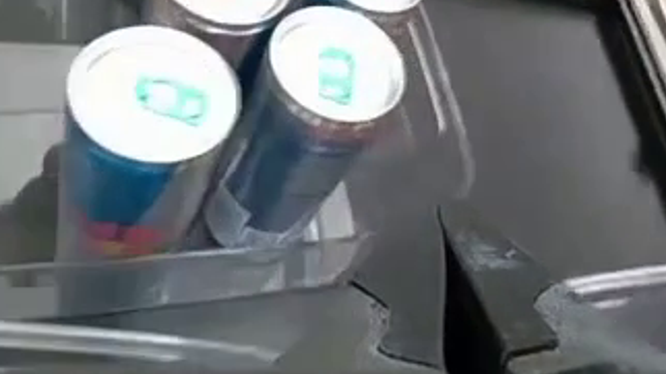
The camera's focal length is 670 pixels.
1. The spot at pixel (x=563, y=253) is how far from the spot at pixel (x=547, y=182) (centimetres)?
5.0 centimetres.
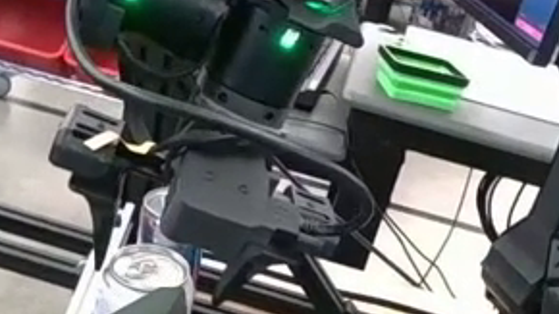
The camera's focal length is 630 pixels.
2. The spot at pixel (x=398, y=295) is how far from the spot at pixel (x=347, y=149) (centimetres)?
28.8 centimetres.
